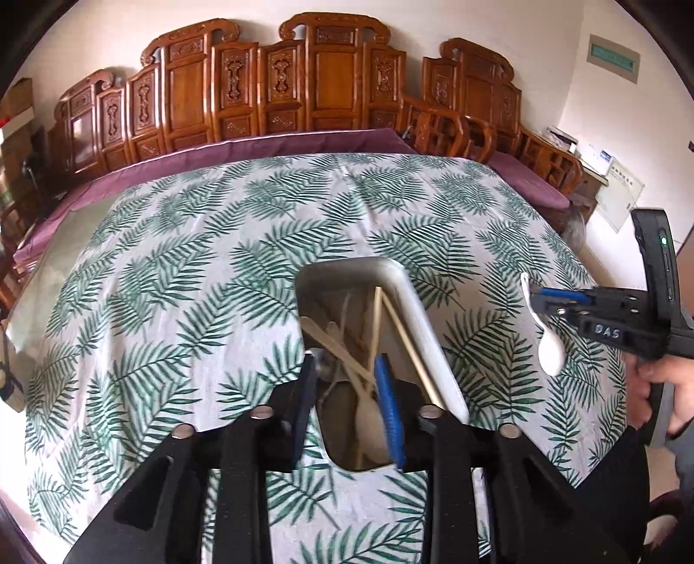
closest between the chopsticks seen at 404,334 and the metal tray seen at 427,330: The metal tray.
the spot at 253,325 distance from viewpoint: 29.4 cm.
the white spoon seen at 548,343 → the metal tray seen at 427,330 length: 19.9 cm.
camera-to-white spoon seen at 548,343 distance: 28.2 cm.
additional distance the spot at 311,198 beyond the leaf-print tabletop seen at 174,269: 13.6 cm.
